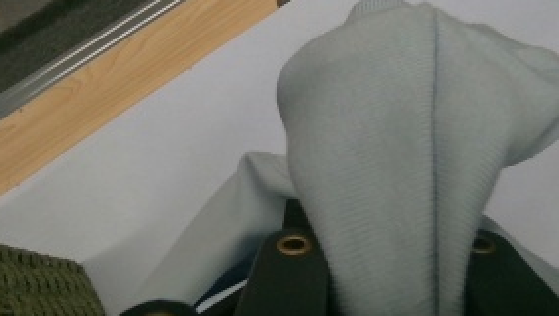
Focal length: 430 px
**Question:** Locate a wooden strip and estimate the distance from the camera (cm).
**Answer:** (91, 101), 47.9 centimeters

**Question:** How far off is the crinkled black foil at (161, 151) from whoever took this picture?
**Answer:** This photo doesn't show any crinkled black foil.

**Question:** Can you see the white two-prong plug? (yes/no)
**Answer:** no

